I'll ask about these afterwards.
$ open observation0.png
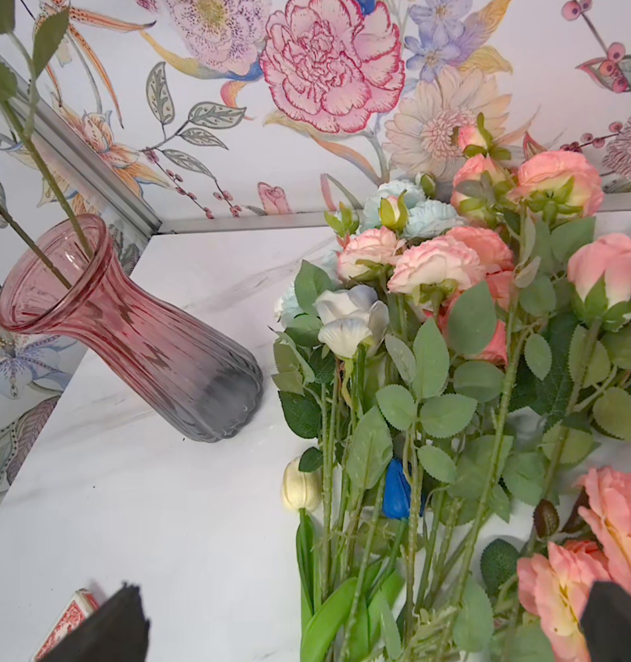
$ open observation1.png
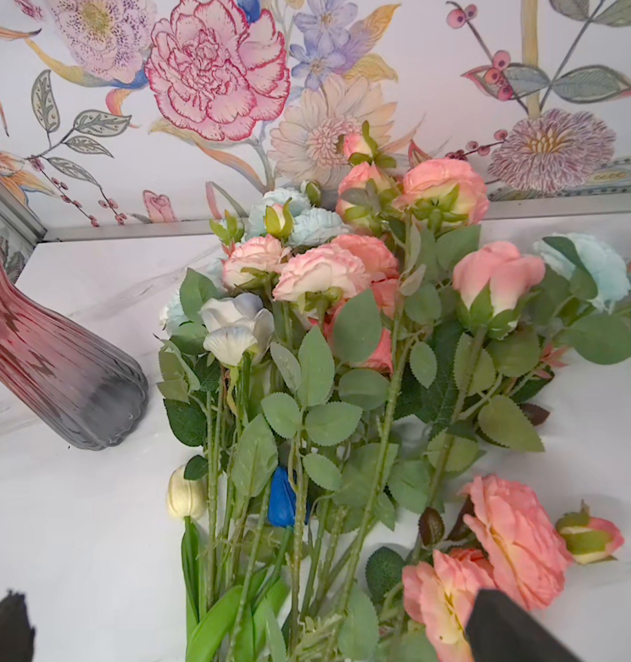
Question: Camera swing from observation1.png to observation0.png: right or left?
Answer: left

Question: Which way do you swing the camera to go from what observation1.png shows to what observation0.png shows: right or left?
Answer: left

